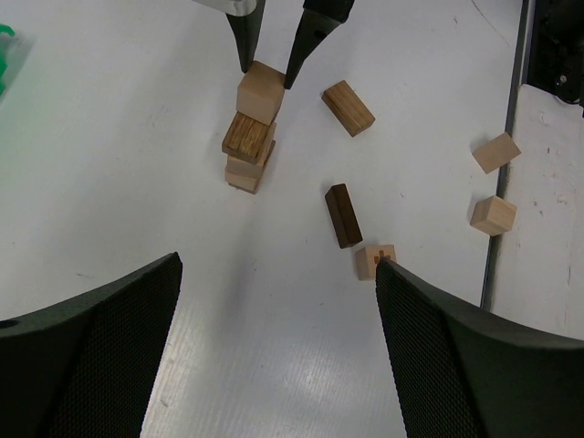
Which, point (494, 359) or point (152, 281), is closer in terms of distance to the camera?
point (494, 359)

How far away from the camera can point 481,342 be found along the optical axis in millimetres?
67

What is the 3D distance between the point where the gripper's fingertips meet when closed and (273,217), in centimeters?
21.5

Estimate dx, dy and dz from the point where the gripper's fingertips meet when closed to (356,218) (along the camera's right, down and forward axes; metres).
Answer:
(0.069, -0.020, 0.196)

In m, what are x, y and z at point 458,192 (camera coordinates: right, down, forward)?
(0.191, -0.033, 0.405)

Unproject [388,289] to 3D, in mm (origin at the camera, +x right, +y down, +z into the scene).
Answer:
(35, 25, 130)

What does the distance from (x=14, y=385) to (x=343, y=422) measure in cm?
31.7

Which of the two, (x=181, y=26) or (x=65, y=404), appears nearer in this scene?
(x=65, y=404)

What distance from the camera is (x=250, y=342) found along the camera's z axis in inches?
12.91

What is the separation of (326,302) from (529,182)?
287mm

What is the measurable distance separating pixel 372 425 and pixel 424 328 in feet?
0.93

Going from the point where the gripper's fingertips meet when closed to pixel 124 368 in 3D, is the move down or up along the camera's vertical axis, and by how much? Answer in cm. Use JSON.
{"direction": "down", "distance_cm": 2.5}

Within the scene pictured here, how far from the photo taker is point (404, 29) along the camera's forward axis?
0.46m

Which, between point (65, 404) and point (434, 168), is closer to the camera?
point (65, 404)

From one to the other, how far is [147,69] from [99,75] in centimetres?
4.8

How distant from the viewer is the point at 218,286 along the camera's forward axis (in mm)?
337

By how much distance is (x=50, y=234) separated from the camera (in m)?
0.33

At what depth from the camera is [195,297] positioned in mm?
331

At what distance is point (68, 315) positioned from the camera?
3.34 inches

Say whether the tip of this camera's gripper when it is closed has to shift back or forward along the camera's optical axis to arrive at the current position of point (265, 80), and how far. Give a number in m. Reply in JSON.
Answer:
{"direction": "forward", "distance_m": 0.115}

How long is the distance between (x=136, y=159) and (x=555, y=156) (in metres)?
0.49

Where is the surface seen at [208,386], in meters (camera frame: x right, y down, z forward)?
(-0.072, 0.145, 0.313)

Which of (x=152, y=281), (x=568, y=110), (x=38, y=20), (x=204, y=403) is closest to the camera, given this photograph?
(x=152, y=281)

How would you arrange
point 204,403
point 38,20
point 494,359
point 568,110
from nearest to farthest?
1. point 494,359
2. point 204,403
3. point 38,20
4. point 568,110

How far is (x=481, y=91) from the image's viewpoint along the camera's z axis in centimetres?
44.9

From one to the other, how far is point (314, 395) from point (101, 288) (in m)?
0.27

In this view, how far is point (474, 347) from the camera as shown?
6.8 cm
